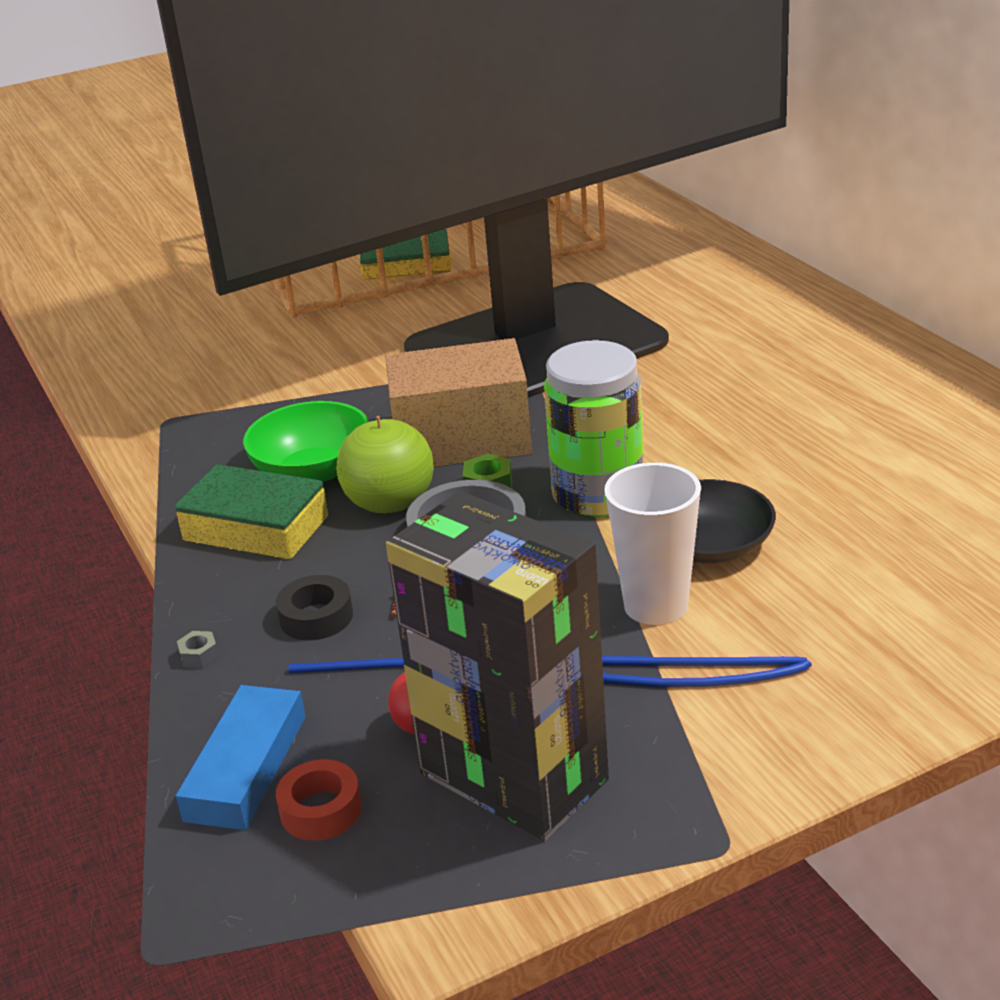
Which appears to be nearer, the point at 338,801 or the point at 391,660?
the point at 338,801

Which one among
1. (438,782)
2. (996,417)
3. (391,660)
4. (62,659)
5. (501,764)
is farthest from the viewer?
(62,659)

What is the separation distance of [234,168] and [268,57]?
92 mm

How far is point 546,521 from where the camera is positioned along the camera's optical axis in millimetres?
1185

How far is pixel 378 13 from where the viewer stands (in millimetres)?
1203

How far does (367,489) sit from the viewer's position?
3.853ft

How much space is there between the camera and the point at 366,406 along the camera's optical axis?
1367 millimetres

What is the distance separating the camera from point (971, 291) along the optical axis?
4.371 ft

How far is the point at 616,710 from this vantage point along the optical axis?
0.990 m

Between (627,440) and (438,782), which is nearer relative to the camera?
(438,782)

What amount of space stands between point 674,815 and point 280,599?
1.143 feet

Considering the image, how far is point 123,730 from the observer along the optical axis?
2.311 meters

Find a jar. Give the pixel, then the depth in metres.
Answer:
[591,422], 1.130 metres

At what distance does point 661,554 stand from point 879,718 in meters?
0.180

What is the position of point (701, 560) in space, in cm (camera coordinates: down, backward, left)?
(4.5, -109.7, -14.9)

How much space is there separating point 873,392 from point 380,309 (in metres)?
0.517

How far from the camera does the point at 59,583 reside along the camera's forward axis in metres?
2.662

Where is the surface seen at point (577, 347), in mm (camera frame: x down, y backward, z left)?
(-119, -1162, -61)
